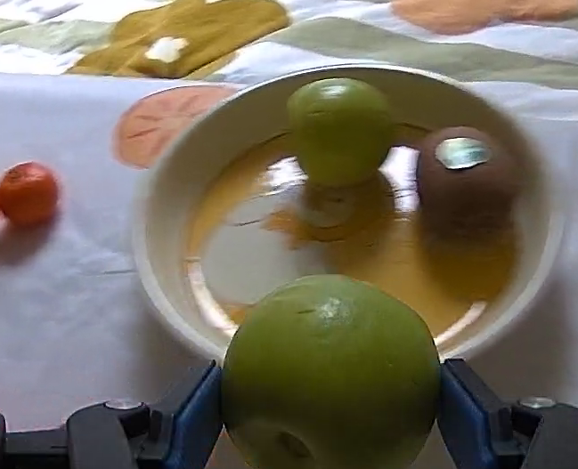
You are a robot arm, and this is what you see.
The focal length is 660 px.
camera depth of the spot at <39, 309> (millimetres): 329
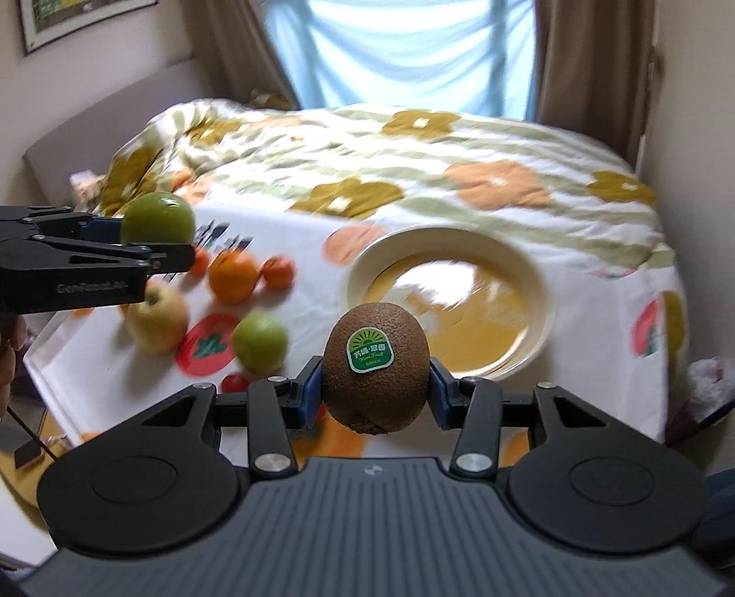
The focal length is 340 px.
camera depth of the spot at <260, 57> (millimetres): 1450
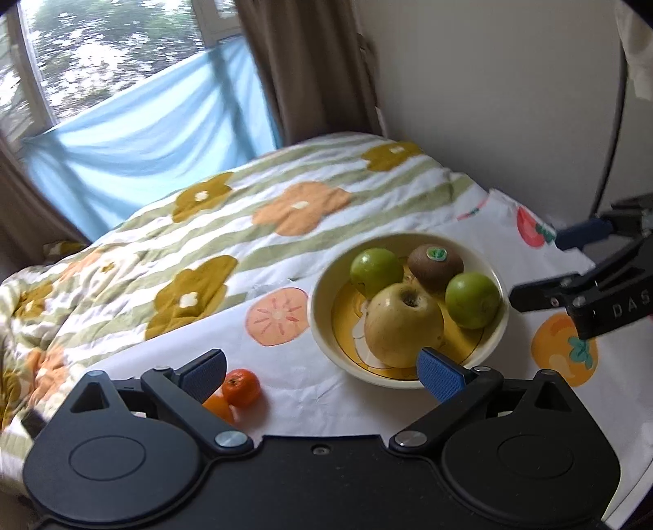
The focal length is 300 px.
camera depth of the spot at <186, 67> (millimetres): 1081
